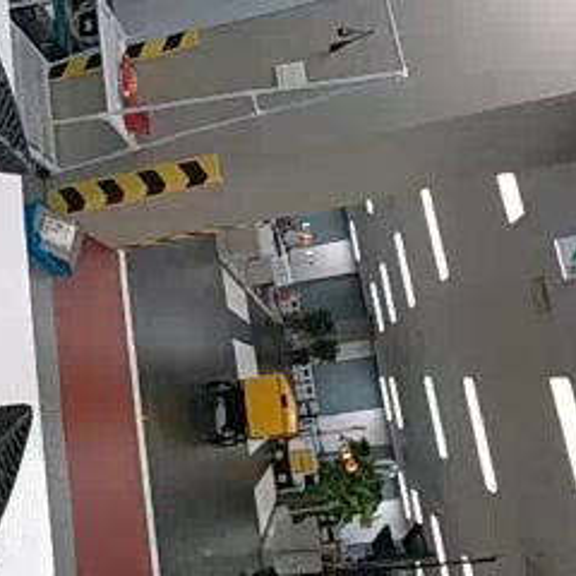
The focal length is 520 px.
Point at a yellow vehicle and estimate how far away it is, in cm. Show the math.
Position in the image: (253, 402)
Edge pixels: (247, 380), (255, 437)
Apparent size = √((255 − 247)² + (437 − 380)²) = 58 px
Physical size ≈ 51.3 cm
Depth = focal length × physical size / apparent size = 520 × 51.3 / 58 = 459.9 cm
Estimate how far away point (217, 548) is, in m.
4.308
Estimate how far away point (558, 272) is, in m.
3.438
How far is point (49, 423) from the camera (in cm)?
206.8
